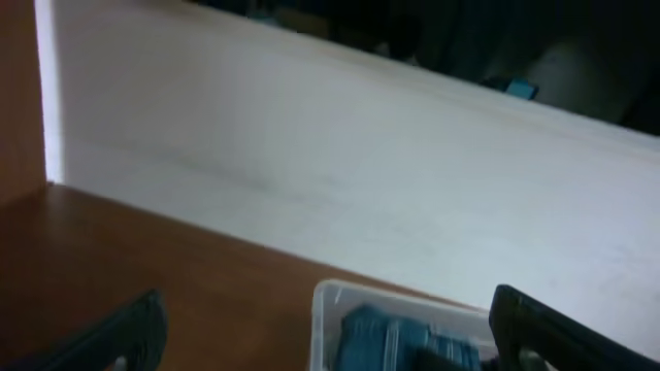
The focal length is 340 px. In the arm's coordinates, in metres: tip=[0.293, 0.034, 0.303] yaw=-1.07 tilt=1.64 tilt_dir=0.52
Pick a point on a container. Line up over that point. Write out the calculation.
Container: pixel (340, 295)
Where the gripper would land: below the image
Error right in the image: about 0.064 m
Error up in the image: about 0.246 m
Image right, in the arm's axes = (cos(yaw), sin(yaw)) = (cos(-1.07), sin(-1.07)) = (0.480, -0.877)
Image up, in the arm's axes = (-sin(yaw), cos(yaw)) = (0.877, 0.480)
Move = error right * image right + error up * image up = 0.064 * (0.480, -0.877) + 0.246 * (0.877, 0.480) = (0.246, 0.062) m
Target = tip + move = (0.293, 0.034) + (0.246, 0.062) = (0.539, 0.096) m
Length of the move = sqrt(0.246^2 + 0.062^2) = 0.254 m
Lined up before the move (within 0.02 m)? 0.254 >= 0.02, so no
